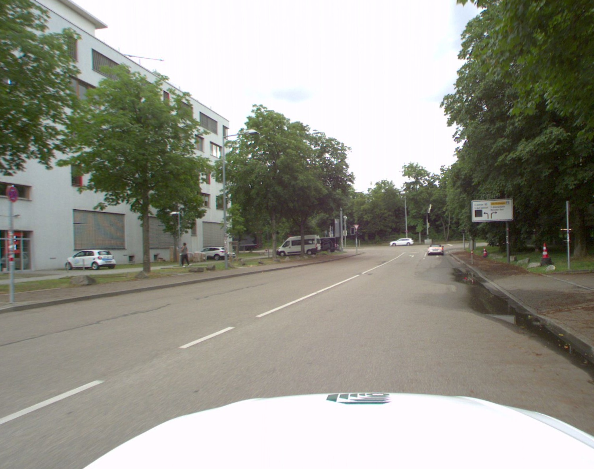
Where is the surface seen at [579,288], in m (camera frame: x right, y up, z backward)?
(8.34, -1.57, -10.22)

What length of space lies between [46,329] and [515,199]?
1035 inches

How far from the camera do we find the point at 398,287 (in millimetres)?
13655

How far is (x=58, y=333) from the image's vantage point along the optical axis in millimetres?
7406

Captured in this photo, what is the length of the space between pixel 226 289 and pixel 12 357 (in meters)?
8.12

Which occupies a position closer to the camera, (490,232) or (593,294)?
(593,294)

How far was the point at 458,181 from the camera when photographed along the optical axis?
30160 mm

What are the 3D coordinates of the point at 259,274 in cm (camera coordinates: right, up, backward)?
(-193, -219, -2187)

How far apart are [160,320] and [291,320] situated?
268cm

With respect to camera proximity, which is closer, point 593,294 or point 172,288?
point 593,294

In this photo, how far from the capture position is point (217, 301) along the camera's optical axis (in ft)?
35.8

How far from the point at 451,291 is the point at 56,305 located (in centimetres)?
1146

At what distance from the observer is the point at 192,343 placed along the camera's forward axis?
20.6 ft

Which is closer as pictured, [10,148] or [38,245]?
[10,148]

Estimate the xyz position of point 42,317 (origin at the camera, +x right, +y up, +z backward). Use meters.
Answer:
(-5.44, -1.80, -9.26)

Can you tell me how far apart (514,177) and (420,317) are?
1321 cm

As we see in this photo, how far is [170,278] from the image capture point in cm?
1814

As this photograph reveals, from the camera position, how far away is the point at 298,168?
34.4 m

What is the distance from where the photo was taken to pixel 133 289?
13843 millimetres

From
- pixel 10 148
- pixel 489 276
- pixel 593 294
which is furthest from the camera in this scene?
pixel 489 276

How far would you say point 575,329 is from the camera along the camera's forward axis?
5.82 metres

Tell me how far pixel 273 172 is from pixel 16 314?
26103 mm

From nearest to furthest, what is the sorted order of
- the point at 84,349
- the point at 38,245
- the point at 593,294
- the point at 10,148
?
1. the point at 84,349
2. the point at 593,294
3. the point at 10,148
4. the point at 38,245
